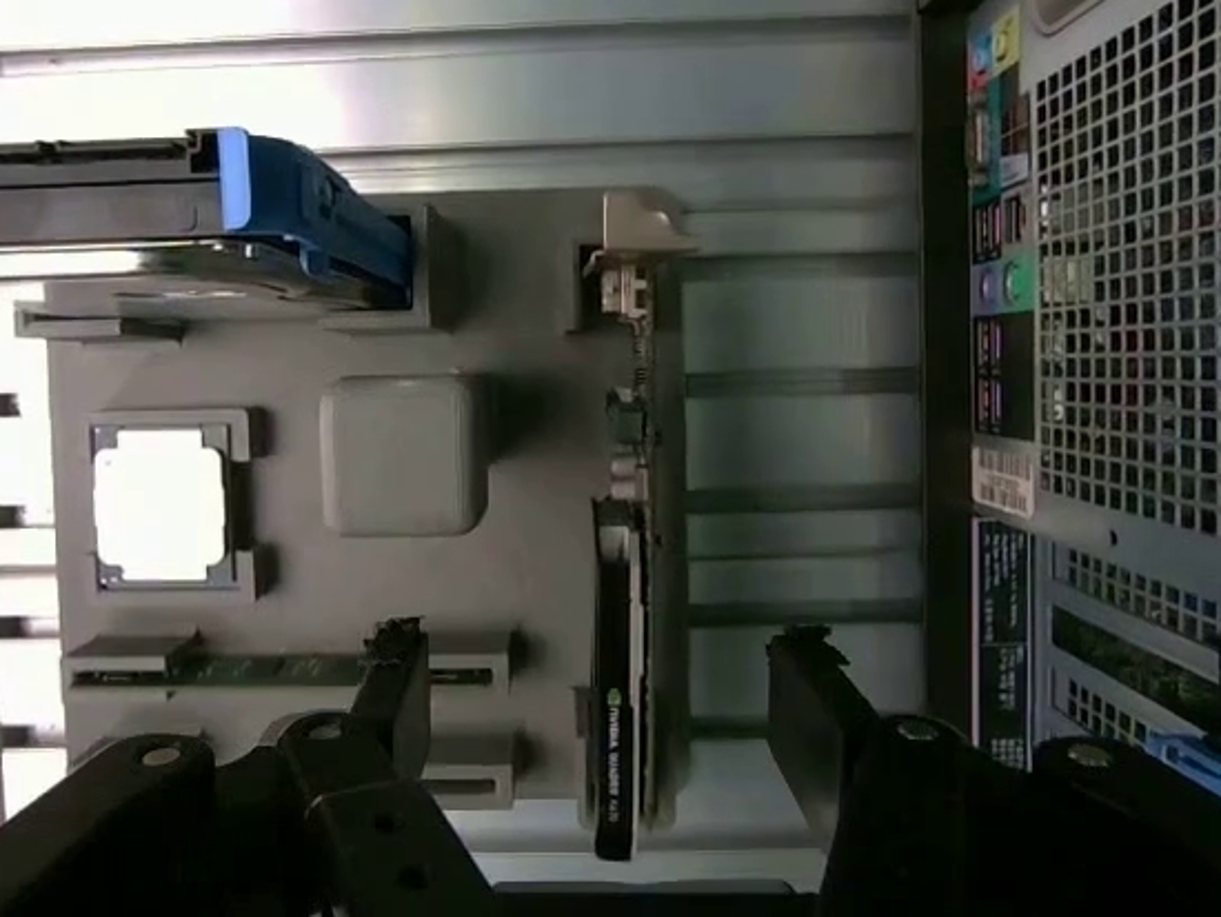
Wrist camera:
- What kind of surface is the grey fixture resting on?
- A ribbed, metallic-looking surface
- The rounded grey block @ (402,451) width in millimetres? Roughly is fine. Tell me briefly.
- Maybe 30 millimeters.
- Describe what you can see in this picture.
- Computer parts, including a drive with a blue frame, a processor, a memory stick and a graphics card, are held in a grey fixture on a ribbed metallic surface. A computer case with ports and a mesh panel is on the right. Two black gripper fingers reach in from the bottom.
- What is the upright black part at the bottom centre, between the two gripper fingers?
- An NVIDIA graphics card
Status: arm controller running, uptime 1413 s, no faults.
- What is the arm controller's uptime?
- The arm controller's uptime is 1413 s.
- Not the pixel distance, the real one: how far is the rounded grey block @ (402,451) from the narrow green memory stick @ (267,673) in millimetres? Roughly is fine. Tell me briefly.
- 164 millimeters
